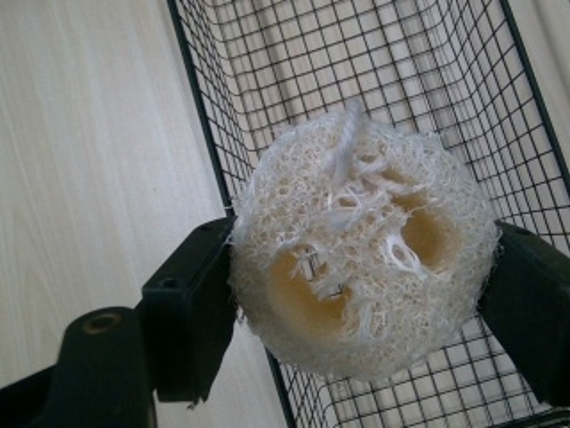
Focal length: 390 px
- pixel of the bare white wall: can't see any bare white wall
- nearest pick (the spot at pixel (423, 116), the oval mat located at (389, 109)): not in frame
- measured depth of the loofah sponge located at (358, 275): 7.9 cm
